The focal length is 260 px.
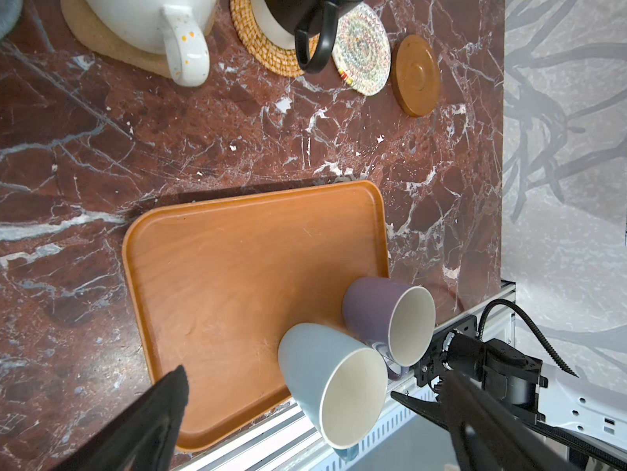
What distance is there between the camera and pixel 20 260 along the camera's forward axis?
0.192 m

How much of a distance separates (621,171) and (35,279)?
2.881ft

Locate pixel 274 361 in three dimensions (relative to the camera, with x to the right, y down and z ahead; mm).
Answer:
(-46, 136, 307)

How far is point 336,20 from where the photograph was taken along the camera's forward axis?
21.5 cm

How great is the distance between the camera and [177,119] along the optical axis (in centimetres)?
24.1

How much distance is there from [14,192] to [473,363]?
587mm

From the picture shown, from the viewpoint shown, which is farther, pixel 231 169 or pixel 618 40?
pixel 618 40

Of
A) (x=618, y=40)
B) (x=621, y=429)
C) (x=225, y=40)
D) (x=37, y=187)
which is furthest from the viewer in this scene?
(x=618, y=40)

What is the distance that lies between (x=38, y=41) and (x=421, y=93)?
438 mm

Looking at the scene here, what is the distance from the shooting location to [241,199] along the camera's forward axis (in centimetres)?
26.8

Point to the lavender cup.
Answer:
[370, 301]

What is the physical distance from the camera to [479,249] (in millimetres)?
567

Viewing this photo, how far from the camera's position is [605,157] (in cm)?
52.6

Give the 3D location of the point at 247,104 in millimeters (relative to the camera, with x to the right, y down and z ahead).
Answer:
(-69, -128, 276)

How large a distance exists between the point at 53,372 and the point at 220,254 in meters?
0.148

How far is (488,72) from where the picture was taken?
54.4 cm

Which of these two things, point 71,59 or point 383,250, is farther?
point 383,250

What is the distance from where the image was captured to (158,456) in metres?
0.081
